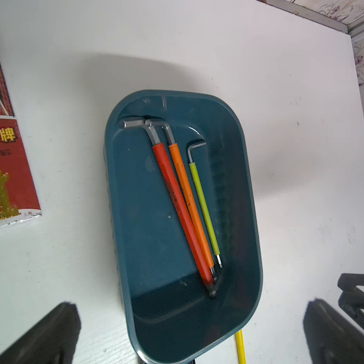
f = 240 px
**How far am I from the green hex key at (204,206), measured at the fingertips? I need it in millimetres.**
231

